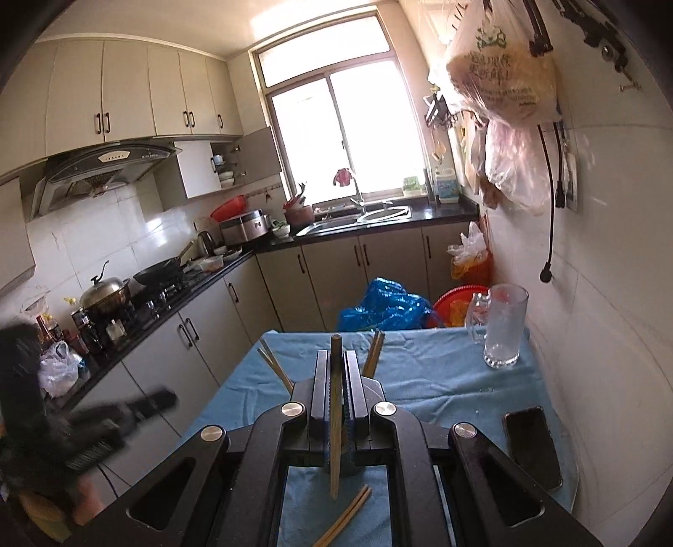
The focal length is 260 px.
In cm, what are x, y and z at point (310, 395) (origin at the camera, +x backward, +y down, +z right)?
(-9.1, 3.9, -0.8)

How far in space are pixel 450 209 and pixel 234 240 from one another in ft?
4.693

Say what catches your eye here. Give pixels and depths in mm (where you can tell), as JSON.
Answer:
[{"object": "blue cloth", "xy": [420, 378], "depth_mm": 470}, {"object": "red basin", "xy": [459, 295], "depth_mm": 909}, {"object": "blue plastic bag", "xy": [386, 306]}, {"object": "clear glass mug", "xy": [503, 327]}, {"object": "wooden chopstick", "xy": [334, 421]}, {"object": "black phone", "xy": [532, 446]}]

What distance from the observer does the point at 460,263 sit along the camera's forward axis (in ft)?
3.683

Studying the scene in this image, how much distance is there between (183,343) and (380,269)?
1161 millimetres

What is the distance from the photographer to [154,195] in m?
1.430

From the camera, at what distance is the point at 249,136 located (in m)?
1.837

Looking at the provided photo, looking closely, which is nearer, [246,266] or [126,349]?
[126,349]

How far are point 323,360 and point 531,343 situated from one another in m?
0.855

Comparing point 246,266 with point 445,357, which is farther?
point 246,266

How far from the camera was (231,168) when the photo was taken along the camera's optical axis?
77.28 inches

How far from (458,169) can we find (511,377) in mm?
1404

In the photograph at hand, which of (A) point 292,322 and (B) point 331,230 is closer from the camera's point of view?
(B) point 331,230

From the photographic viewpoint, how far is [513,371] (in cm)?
39.7

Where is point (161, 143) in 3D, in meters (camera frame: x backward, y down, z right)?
(-1.154, -0.922, -1.065)

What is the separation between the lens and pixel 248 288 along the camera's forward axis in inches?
64.15

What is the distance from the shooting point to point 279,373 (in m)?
0.307

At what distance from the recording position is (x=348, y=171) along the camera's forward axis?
1.629m
